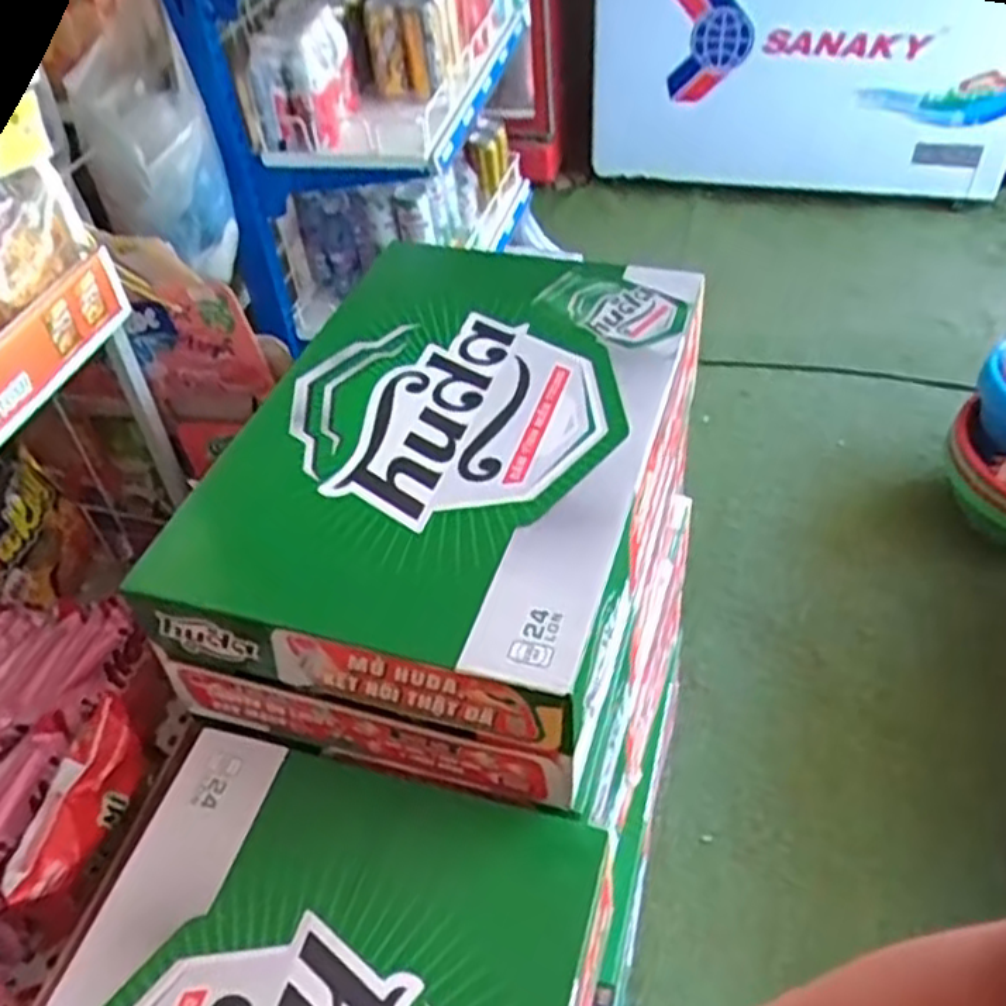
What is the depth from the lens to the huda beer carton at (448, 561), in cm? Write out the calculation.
Opposite edges: (471, 249), (347, 757)
Physical span across the line of sight ≈ 36.3 cm
Apparent span = √((471 - 347)² + (757 - 249)²) = 523 px
Focal length ≈ 920 px
Distance = focal length · physical span / apparent span = 920 · 36.3 / 523 = 63.9 cm
